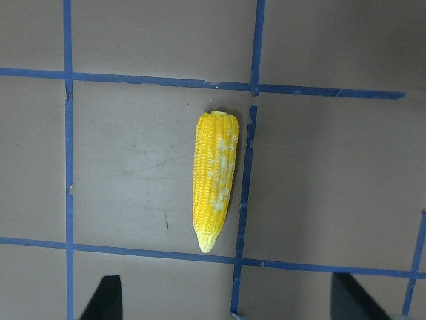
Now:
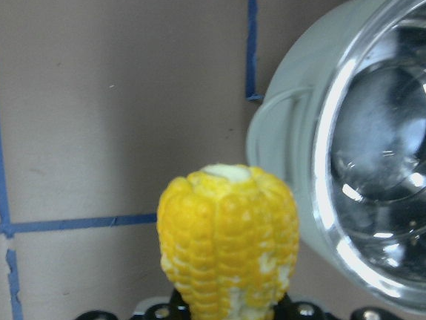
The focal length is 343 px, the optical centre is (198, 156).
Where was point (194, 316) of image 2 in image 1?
moved
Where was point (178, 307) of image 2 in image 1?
on the gripper
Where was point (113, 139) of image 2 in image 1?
[355, 18]
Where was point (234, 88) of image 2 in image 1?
out of view
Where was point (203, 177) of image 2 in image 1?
moved
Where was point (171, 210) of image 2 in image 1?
moved
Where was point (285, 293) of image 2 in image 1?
on the gripper
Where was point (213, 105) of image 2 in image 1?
out of view
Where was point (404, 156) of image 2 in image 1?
out of view
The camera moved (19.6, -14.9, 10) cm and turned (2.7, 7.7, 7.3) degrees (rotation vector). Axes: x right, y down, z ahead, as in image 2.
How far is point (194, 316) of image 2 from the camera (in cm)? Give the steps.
In image 1: it moved, so can't triangulate
Depth ≈ 12.3 cm
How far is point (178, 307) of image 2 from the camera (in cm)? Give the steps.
In image 1: it moves with the camera, so can't triangulate
Depth ≈ 12.5 cm
